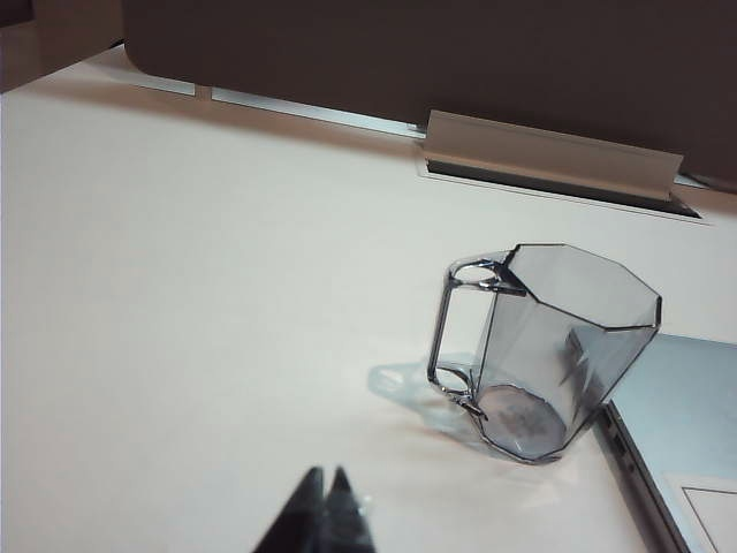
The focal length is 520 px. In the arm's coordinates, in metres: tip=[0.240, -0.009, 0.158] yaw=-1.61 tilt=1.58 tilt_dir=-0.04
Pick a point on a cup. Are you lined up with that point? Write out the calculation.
Cup: at (553, 345)
Where the gripper would land, going straight down: below the picture
Gap right in the picture: about 0.105 m
Gap up in the picture: about 0.147 m
Picture right, in the arm's axes = (cos(yaw), sin(yaw)) = (cos(-1.61), sin(-1.61)) = (-0.039, -0.999)
Picture up, in the arm's axes = (-sin(yaw), cos(yaw)) = (0.999, -0.039)
Move = gap right * picture right + gap up * picture up = 0.105 * (-0.039, -0.999) + 0.147 * (0.999, -0.039) = (0.143, -0.111) m
Target = tip + move = (0.240, -0.009) + (0.143, -0.111) = (0.383, -0.120) m
Length of the move = sqrt(0.143^2 + (-0.111)^2) = 0.181 m
Lined up (within 0.02 m)? 0.181 >= 0.02, so no
